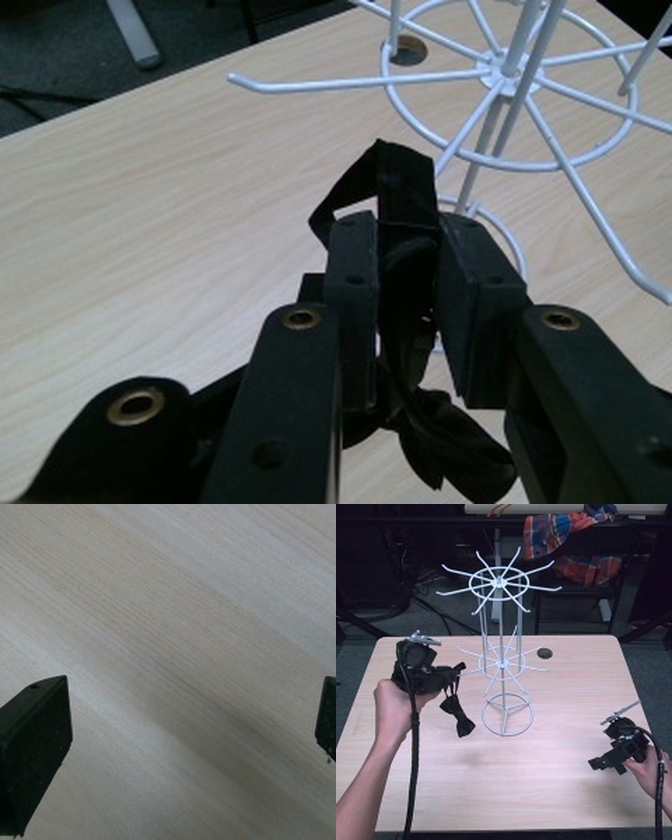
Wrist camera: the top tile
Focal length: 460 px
**How long would a straight line from the bow seen at (448, 445) to the strap seen at (398, 200) be?
A) 61 millimeters B) 126 millimeters C) 87 millimeters**
A) 61 millimeters

**How long would a straight line from the surface at (214, 28) to the surface at (251, 257) be?
A) 1300 millimeters B) 638 millimeters**
A) 1300 millimeters

**How long would a straight line from the surface at (99, 276) to the surface at (318, 385) be?
A) 353 millimeters B) 627 millimeters**
A) 353 millimeters

**How long would a straight line from the surface at (275, 450) to the surface at (269, 55) be?
A) 482 millimeters B) 231 millimeters C) 1005 millimeters**
A) 482 millimeters

